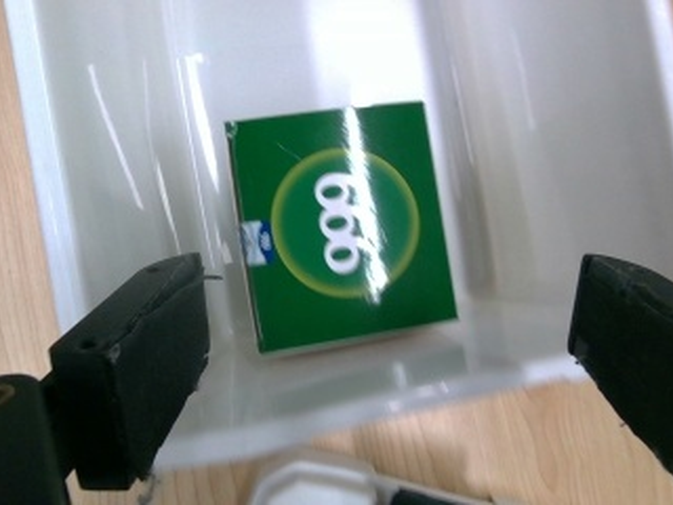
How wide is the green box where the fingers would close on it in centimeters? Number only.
7.4
